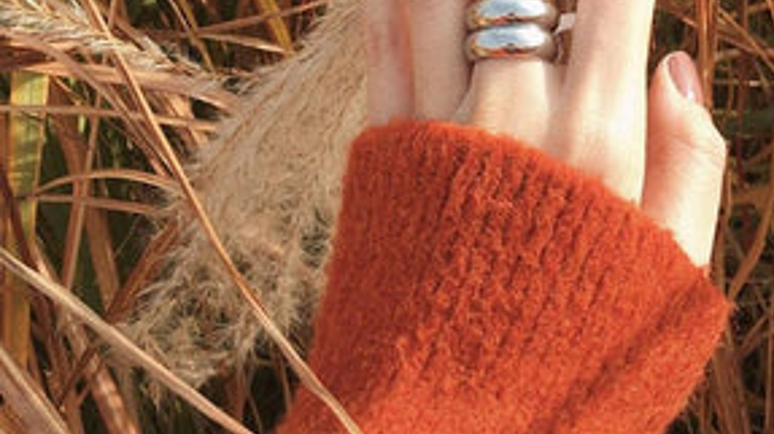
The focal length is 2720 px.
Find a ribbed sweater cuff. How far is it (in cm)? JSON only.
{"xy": [489, 268], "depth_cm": 74.2}
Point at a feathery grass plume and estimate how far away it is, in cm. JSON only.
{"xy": [327, 111], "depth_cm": 78.5}
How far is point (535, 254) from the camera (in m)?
0.739
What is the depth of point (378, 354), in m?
0.740
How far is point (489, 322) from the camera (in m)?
0.739
